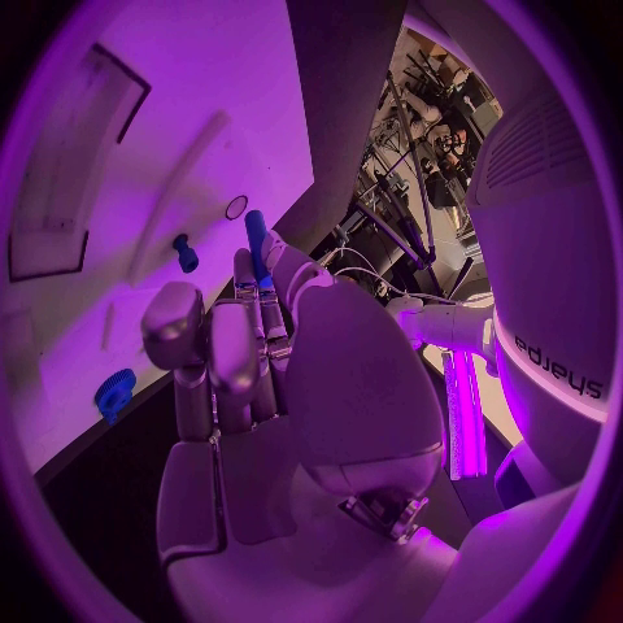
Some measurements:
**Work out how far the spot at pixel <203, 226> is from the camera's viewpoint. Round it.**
11 cm.

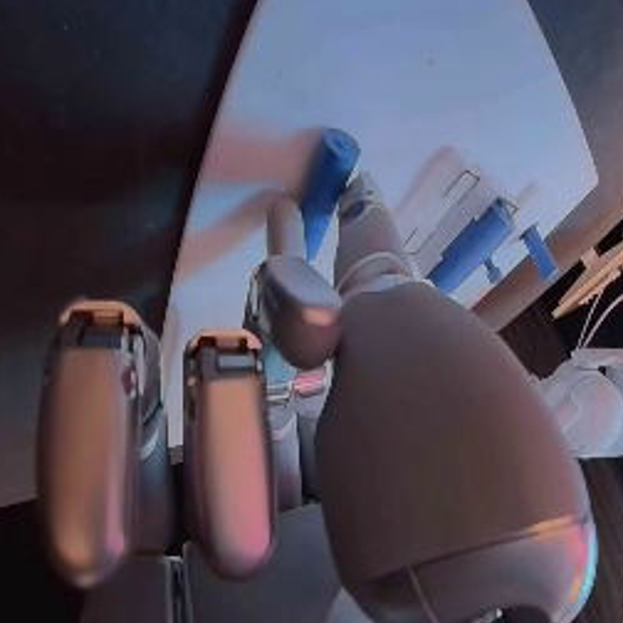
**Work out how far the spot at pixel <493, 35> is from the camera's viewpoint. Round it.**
10 cm.

